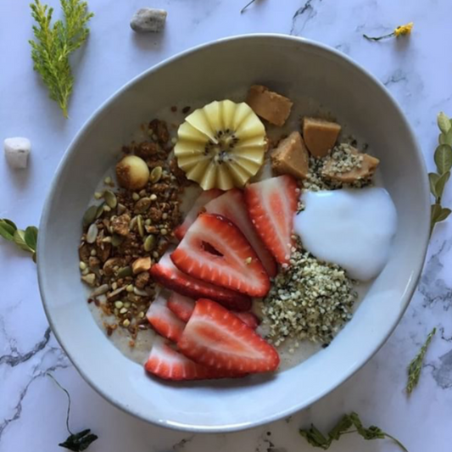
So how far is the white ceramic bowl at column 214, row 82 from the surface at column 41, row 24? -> Estimated: 8.2 cm.
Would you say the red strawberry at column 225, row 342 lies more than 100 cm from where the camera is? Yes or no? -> No
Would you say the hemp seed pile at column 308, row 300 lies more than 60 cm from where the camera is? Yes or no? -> No
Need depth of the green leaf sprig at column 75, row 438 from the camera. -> Estimated at 45.0 cm.
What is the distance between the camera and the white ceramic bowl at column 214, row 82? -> Around 44.5 cm.
